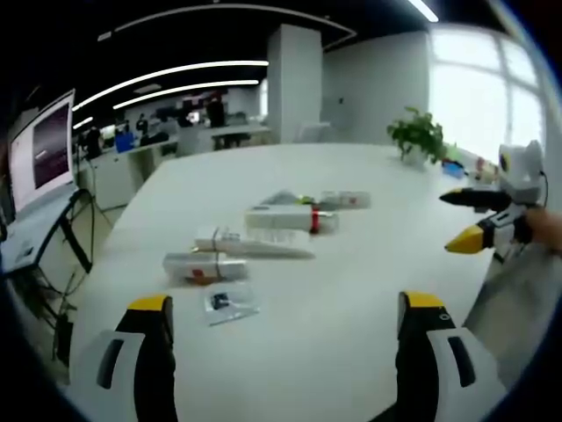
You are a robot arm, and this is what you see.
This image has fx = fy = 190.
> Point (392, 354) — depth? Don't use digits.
One hundred thirty-four millimetres.
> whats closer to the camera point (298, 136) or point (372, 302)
Point (372, 302).
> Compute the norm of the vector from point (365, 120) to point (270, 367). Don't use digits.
Three thousand two hundred forty-three millimetres.
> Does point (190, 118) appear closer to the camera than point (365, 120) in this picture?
No.
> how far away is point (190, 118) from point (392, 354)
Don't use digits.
Five thousand two hundred two millimetres.
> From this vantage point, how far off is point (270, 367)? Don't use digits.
One hundred thirty-seven millimetres.
